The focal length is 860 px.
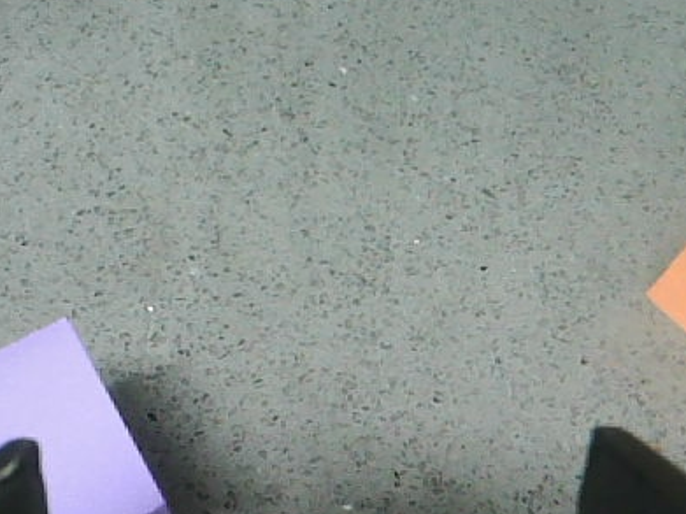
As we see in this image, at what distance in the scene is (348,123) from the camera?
0.349 metres

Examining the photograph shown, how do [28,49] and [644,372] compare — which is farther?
[28,49]

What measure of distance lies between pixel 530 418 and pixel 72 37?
237mm

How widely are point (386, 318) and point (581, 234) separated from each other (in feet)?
0.278

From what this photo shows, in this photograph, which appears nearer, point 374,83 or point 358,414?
point 358,414

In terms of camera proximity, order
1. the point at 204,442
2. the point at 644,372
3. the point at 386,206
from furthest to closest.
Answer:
the point at 386,206 > the point at 644,372 > the point at 204,442

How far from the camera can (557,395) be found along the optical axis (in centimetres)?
30.2

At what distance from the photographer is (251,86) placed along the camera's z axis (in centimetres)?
35.4

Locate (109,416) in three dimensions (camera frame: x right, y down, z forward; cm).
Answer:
(-6.1, 4.2, 22.5)

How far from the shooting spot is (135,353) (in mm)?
295

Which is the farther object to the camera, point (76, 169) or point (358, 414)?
point (76, 169)

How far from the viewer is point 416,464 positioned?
0.939 ft

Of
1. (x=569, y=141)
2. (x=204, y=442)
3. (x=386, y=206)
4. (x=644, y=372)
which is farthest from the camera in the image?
(x=569, y=141)

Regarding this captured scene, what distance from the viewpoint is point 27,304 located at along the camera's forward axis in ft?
0.984

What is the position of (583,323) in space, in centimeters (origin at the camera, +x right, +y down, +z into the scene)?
(8.7, 2.4, 31.6)

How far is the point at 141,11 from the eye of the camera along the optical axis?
14.46 inches

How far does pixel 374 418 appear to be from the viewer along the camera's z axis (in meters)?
0.292

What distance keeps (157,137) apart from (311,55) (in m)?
0.076

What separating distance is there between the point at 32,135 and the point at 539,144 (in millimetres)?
201

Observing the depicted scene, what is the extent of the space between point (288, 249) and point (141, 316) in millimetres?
59

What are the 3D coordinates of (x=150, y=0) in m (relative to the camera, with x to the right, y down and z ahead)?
(-0.083, -0.110, 0.370)

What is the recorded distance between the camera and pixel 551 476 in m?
0.288

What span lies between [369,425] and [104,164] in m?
0.142
